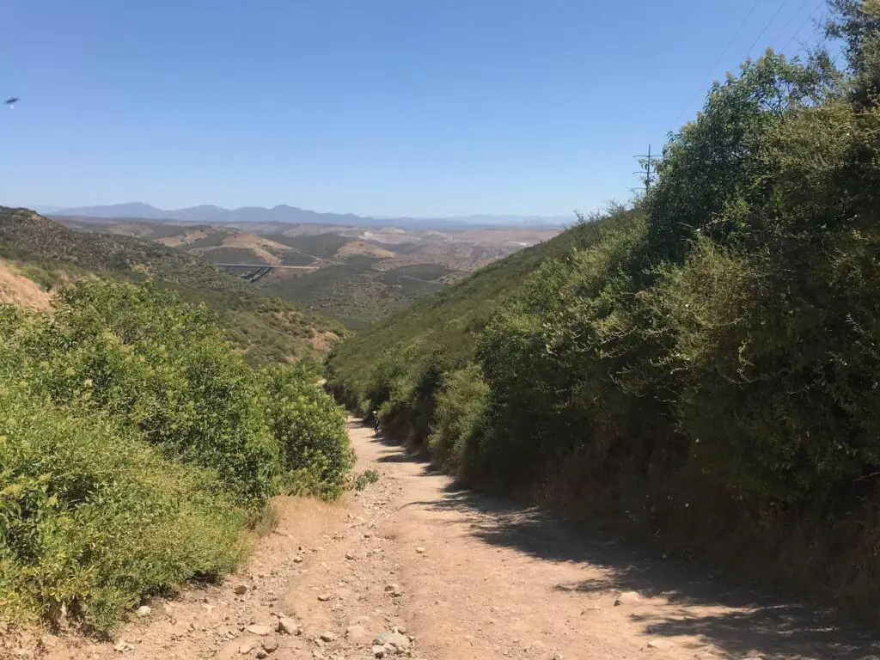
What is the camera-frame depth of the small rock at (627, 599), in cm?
658.2
